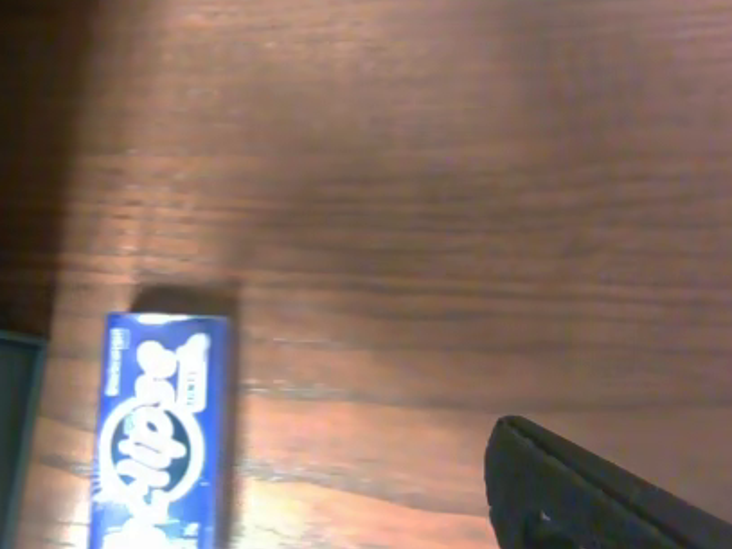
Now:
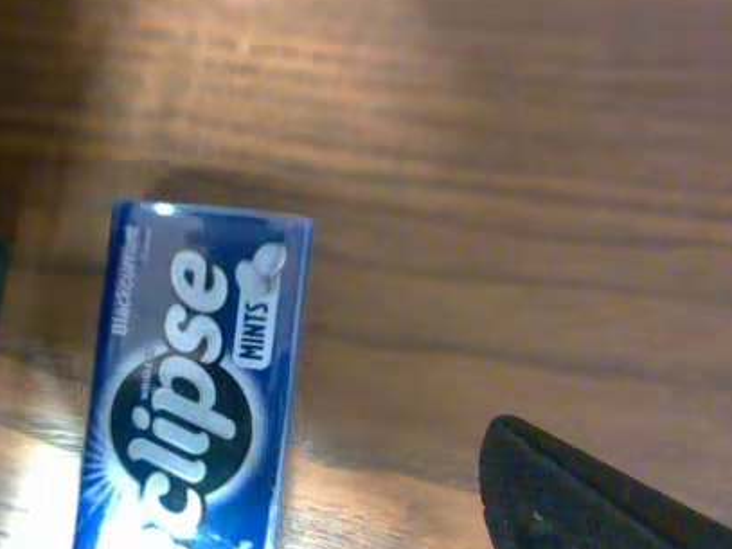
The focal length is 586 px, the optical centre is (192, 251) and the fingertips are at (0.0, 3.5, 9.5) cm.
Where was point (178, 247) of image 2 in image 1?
[144, 339]
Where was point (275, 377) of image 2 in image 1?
[208, 416]
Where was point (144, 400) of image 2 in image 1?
[126, 435]
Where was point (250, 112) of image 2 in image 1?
[194, 248]
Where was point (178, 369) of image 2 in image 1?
[148, 415]
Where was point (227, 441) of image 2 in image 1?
[181, 459]
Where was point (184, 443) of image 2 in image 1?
[153, 462]
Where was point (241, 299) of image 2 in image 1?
[182, 369]
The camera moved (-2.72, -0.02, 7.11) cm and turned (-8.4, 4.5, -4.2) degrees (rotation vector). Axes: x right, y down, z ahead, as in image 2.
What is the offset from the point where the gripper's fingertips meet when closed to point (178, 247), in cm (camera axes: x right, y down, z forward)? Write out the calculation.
In image 1: (144, 339)
Lens distortion: small
With the camera's turn undone = (144, 339) rotated by (8.4, -4.5, 4.2) degrees = (95, 247)
Disparity in x = 95 - 178 = -83 px
Pixels from centre = 95 - 192 = -97 px
Depth = (focal length · move right - pixels from centre · move ahead) / disparity = (586 · (-2.72) - (-97) · 7.11) / (-83) = (-1593.92 - (-689.67)) / (-83) = -904.25 / (-83) = 10.9 cm
Right of the camera = (x - centre x) · depth / focal length = (178 - 192) · 10.9 / 586 = -0.3 cm
Down from the camera = (y - centre y) · depth / focal length = (247 - 251) · 10.9 / 586 = -0.1 cm
Offset = (right, down, depth) - fingertips = (-0.3, -0.1, 10.9) - (0.0, 3.5, 9.5) = (-0.3, -3.6, 1.4) cm
If I closed now, would that point be between the fingertips? no
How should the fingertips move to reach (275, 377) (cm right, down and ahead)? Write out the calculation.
In image 1: (208, 416)
Lens distortion: small
With the camera's turn undone = (208, 416) rotated by (8.4, -4.5, 4.2) degrees = (153, 326)
Disparity in x = 153 - 275 = -122 px
Pixels from centre = 153 - 192 = -39 px
Depth = (focal length · move right - pixels from centre · move ahead) / disparity = (586 · (-2.72) - (-39) · 7.11) / (-122) = (-1593.92 - (-277.29)) / (-122) = -1316.63 / (-122) = 10.8 cm
Right of the camera = (x - centre x) · depth / focal length = (275 - 192) · 10.8 / 586 = 1.5 cm
Down from the camera = (y - centre y) · depth / focal length = (377 - 251) · 10.8 / 586 = 2.3 cm
Offset = (right, down, depth) - fingertips = (1.5, 2.3, 10.8) - (0.0, 3.5, 9.5) = (1.5, -1.2, 1.3) cm
If I closed now, would that point be between the fingertips? no
